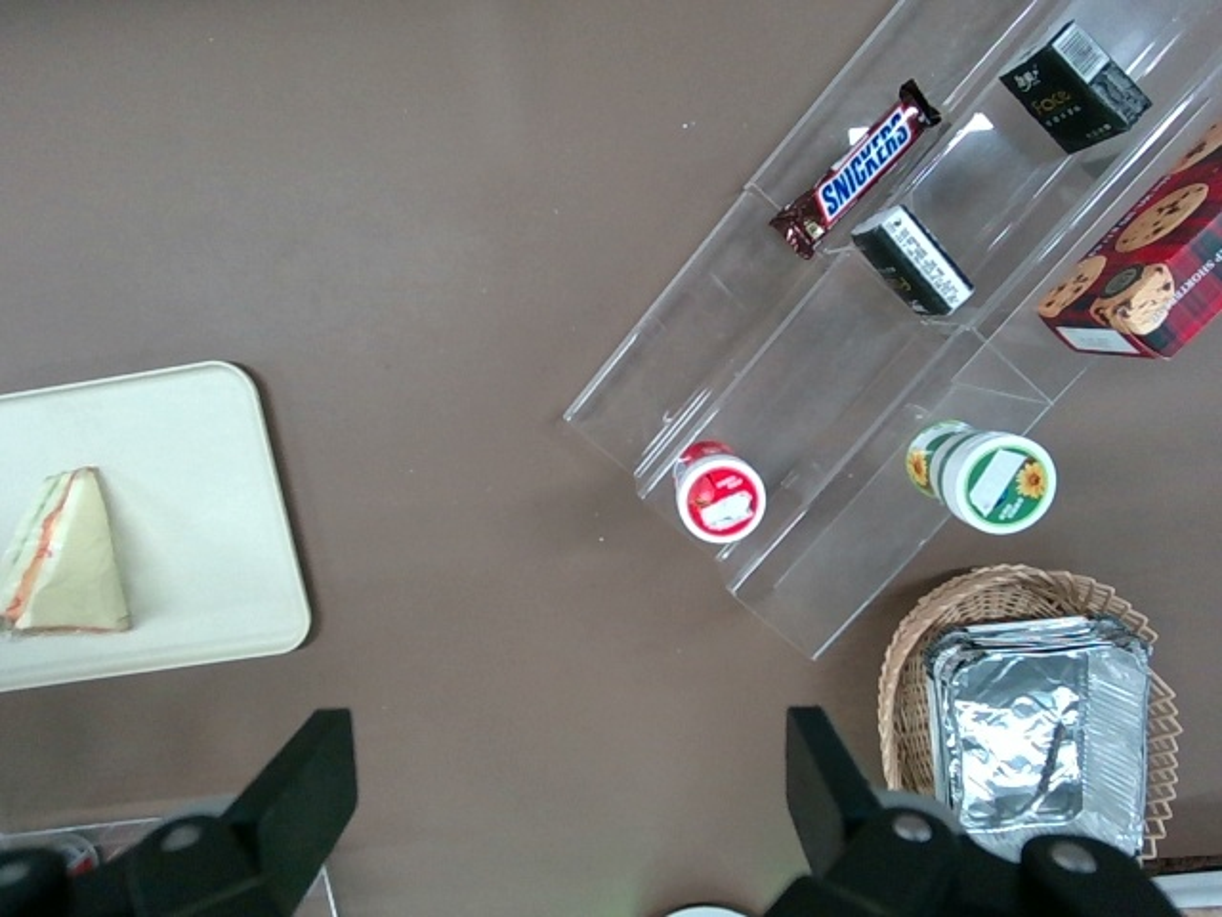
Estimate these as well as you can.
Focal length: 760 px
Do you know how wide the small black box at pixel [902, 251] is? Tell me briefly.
Somewhere near 3.4 centimetres.

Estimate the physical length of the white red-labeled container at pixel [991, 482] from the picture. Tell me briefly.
8.5 centimetres.

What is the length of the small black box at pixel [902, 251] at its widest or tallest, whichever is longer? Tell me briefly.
I'd put the small black box at pixel [902, 251] at 7.1 centimetres.

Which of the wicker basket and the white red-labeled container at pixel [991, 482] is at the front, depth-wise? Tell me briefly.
The closer one is the white red-labeled container.

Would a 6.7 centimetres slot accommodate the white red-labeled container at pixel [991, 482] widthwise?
yes

